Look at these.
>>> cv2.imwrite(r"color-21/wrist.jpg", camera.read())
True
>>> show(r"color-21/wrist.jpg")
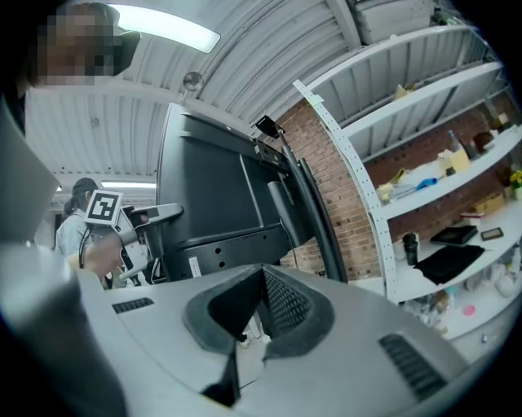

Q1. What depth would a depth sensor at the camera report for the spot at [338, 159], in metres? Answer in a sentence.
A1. It's about 1.06m away.

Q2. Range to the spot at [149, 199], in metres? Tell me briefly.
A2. 2.95m.

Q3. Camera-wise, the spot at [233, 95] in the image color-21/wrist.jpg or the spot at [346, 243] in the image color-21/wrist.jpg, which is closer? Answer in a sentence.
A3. That would be the spot at [346, 243] in the image color-21/wrist.jpg.

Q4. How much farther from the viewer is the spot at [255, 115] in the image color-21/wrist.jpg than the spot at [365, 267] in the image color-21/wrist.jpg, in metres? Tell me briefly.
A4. Estimated 0.85m.

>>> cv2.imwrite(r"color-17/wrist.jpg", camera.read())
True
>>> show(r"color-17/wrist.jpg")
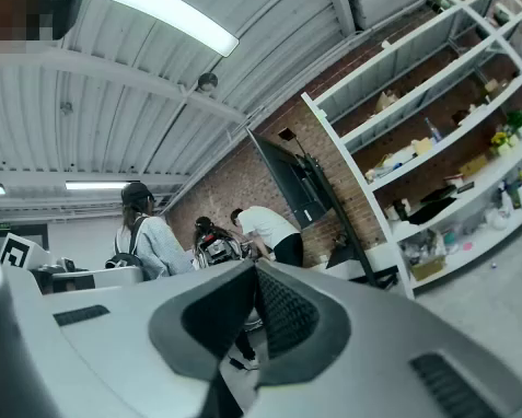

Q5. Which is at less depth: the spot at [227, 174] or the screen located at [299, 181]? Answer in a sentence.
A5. The screen located at [299, 181] is nearer.

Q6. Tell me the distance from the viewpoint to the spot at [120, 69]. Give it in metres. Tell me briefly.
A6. About 0.88m from the camera.

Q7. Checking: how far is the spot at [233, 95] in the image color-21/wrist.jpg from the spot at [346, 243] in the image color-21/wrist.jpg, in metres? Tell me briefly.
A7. Looks like 2.26m.

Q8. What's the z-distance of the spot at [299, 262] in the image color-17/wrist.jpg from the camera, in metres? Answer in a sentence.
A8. It's 1.48m away.

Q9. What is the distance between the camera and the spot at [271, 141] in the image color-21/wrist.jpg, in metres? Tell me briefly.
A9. 1.63m from the camera.

